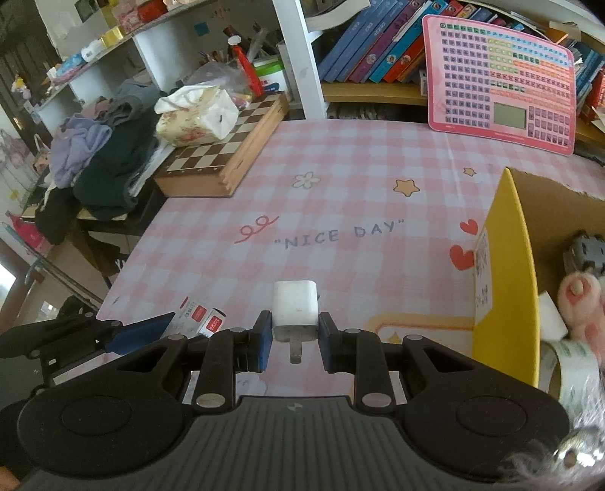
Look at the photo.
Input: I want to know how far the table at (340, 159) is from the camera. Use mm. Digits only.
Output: 411
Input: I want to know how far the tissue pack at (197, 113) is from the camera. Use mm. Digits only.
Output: 389
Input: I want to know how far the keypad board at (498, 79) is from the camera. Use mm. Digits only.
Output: 313
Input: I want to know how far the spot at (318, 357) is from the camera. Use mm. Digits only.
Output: 247
